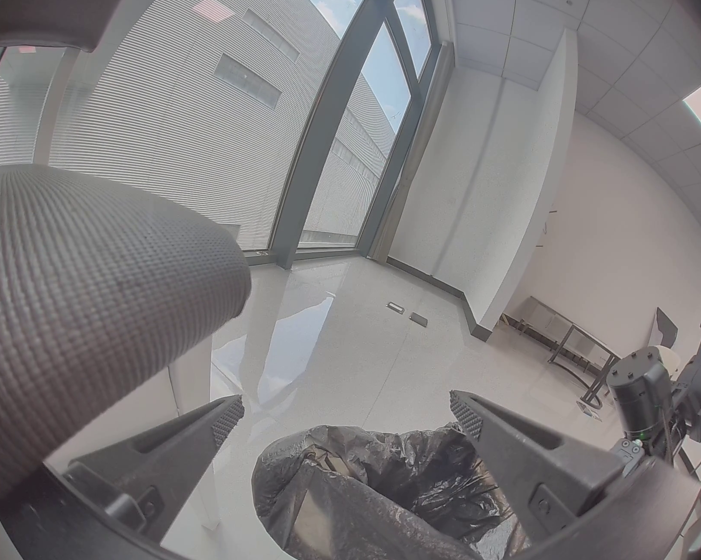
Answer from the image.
Would the surface at 456,184 be more than 4 m from the camera in this shot?

no

Quick one: depth of the surface at 460,138 in m?

2.28 m

Which of the surface at 162,182 and the surface at 264,258 is the camera farther from?

the surface at 264,258

What is the Euclidean distance between the surface at 435,228 and the surface at 264,258 in m?

2.11 m

How far is the surface at 162,182 away from the surface at 304,214 in m?

0.76 m

Let me know the depth of the surface at 435,228. I need it in m.

2.60 m

How far is the surface at 487,352 to the surface at 460,138 in m?

2.42 m

Report the depth value at the surface at 487,352. I need it in m.

1.30 m

